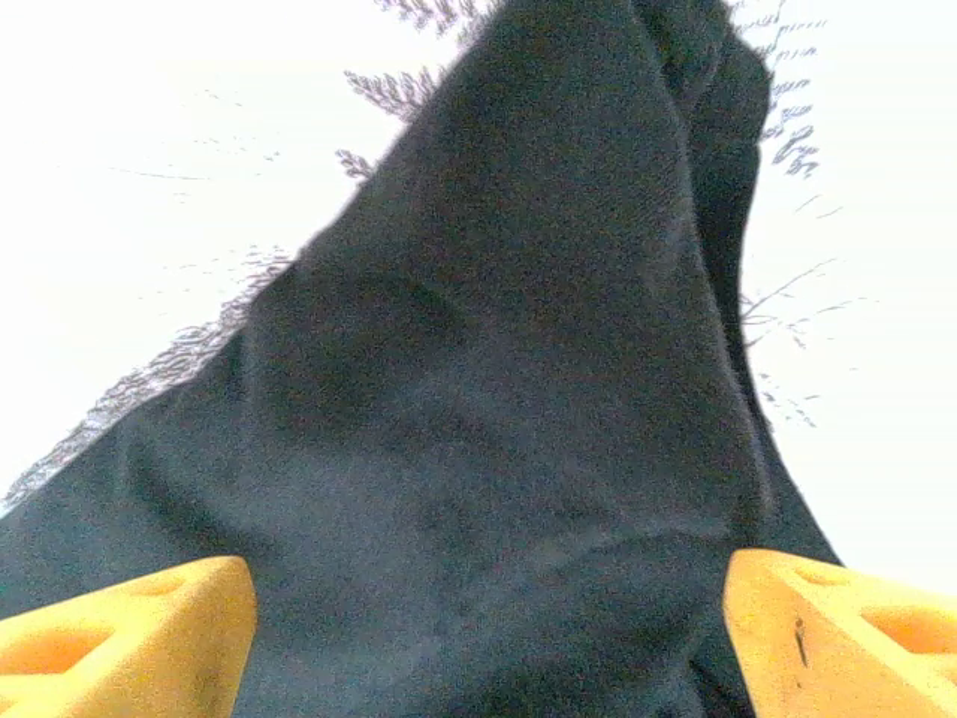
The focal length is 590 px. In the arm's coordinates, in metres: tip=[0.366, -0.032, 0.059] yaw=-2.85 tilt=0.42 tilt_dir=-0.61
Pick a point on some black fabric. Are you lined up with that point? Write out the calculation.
Black fabric: at (476, 442)
Going straight down, the gripper lands at: (531, 502)
Offset right in the picture ~ -0.013 m
Offset up in the picture ~ 0.012 m
Picture right, in the arm's axes = (cos(yaw), sin(yaw)) = (cos(-2.85), sin(-2.85)) = (-0.958, -0.287)
Picture up, in the arm's axes = (-sin(yaw), cos(yaw)) = (0.287, -0.958)
Move = offset right * picture right + offset up * picture up = -0.013 * (-0.958, -0.287) + 0.012 * (0.287, -0.958) = (0.016, -0.008) m
Goal = tip + move = (0.366, -0.032) + (0.016, -0.008) = (0.382, -0.040) m
Distance to move = sqrt(0.016**2 + (-0.008)**2) = 0.018 m
Lined up (within 0.02 m)? 0.018 < 0.02, so yes
